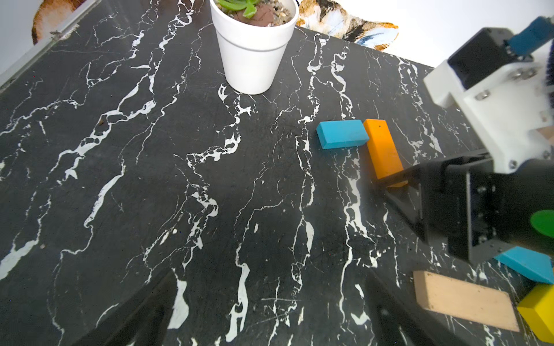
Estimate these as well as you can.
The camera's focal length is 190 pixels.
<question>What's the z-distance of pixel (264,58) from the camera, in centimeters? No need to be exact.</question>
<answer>21</answer>
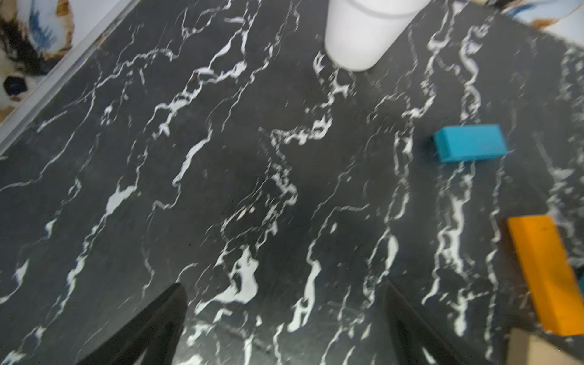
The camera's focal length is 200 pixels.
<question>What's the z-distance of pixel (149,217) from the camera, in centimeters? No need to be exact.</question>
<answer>17</answer>
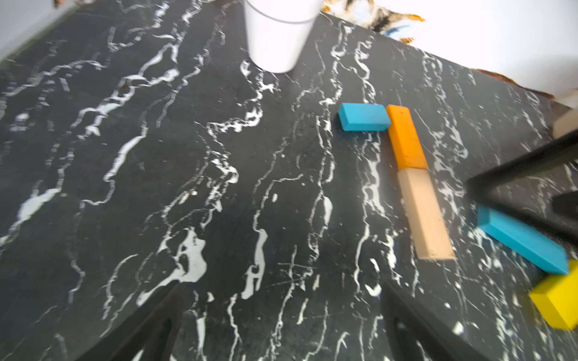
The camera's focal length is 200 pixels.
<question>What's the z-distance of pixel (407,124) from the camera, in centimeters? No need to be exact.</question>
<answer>26</answer>
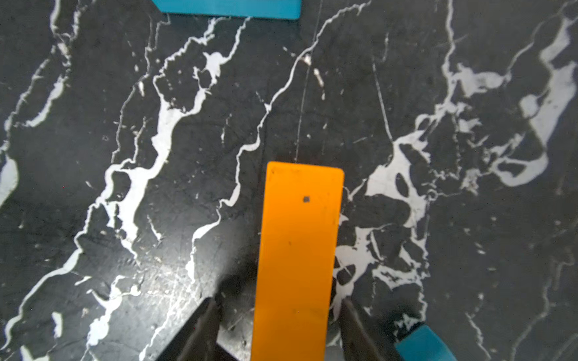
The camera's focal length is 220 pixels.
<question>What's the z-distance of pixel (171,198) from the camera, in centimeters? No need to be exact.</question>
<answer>9</answer>
